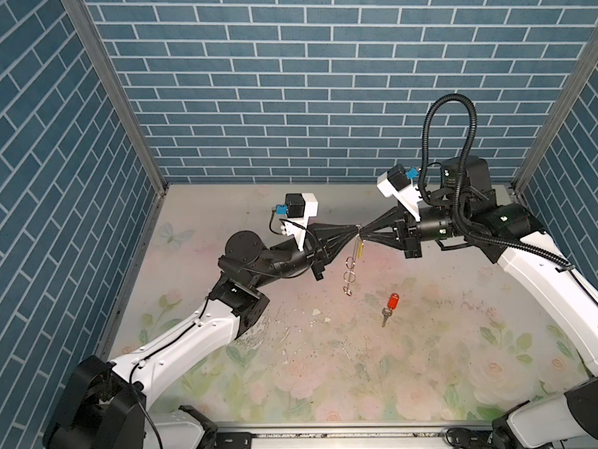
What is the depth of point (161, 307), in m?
0.96
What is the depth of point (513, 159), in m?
1.20
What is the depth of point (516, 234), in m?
0.52
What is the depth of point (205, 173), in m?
1.25
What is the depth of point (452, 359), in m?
0.88
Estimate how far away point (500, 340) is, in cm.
90.9
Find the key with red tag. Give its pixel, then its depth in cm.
(392, 303), 96.9 cm
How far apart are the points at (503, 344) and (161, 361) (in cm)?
77.5
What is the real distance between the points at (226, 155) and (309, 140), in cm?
26.5
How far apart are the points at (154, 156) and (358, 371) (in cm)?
87.9
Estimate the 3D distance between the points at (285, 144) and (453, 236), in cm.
66.9
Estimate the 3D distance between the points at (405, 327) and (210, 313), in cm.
53.8
